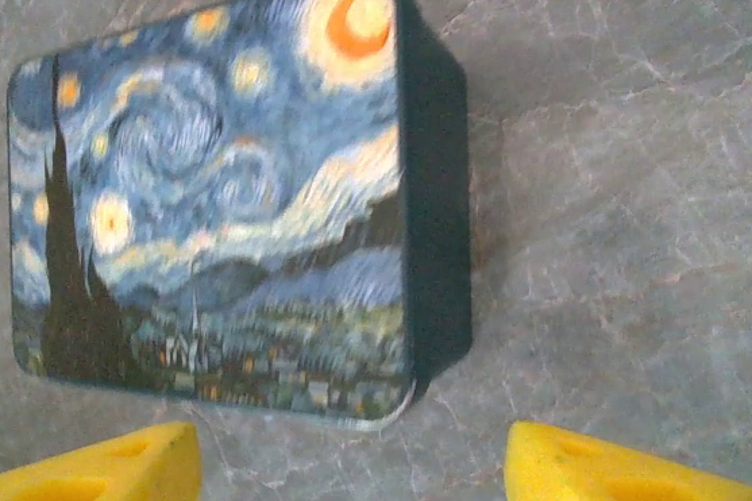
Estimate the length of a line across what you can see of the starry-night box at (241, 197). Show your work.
True size ≈ 18.1 cm
Endpoints: (11, 203), (466, 193)
Apparent size = √((466 − 11)² + (203 − 193)²) = 455 px
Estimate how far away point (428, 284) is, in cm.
15.2
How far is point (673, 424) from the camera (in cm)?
17.7
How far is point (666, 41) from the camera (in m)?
0.177
